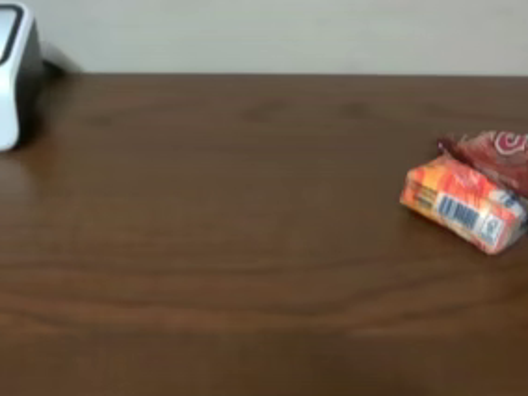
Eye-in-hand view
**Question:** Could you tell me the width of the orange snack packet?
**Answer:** 4.3 cm.

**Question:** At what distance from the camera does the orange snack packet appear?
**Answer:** 38.7 cm.

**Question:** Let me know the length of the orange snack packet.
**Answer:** 7.8 cm.

